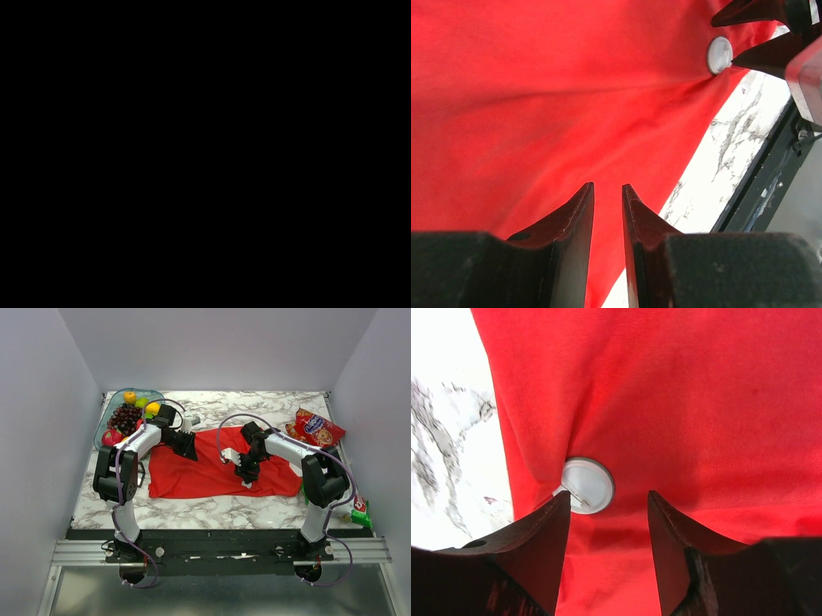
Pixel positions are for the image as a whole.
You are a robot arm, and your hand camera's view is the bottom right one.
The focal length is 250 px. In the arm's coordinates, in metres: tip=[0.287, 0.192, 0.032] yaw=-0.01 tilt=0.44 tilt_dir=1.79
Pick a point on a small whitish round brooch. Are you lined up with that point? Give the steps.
Small whitish round brooch: pixel (586, 486)
Going straight down, the gripper lands at: (610, 485)
Gap right in the image ≈ -0.016 m
Gap up in the image ≈ -0.001 m
Image right, in the arm's axes = (cos(yaw), sin(yaw)) = (cos(-0.01), sin(-0.01)) = (1.000, -0.010)
Image up, in the arm's axes = (-sin(yaw), cos(yaw)) = (0.010, 1.000)
Move = gap right × image right + gap up × image up = -0.016 × (1.000, -0.010) + (-0.001) × (0.010, 1.000) = (-0.016, -0.001) m
New position = tip + move = (0.287, 0.192) + (-0.016, -0.001) = (0.271, 0.191) m
Length of the move = √((-0.016)² + (-0.001)²) = 0.016 m
Lined up (within 0.02 m)? 0.016 < 0.02, so yes
